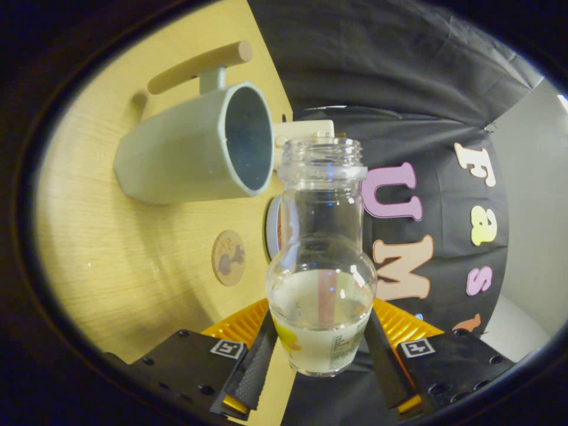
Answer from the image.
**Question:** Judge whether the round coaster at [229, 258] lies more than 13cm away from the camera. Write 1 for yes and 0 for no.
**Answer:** 1

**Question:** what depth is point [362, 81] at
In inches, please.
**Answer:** 24.7in

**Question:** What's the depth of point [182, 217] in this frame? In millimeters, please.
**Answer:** 231mm

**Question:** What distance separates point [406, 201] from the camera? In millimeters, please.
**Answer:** 784mm

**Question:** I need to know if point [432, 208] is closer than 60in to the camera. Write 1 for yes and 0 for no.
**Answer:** 1

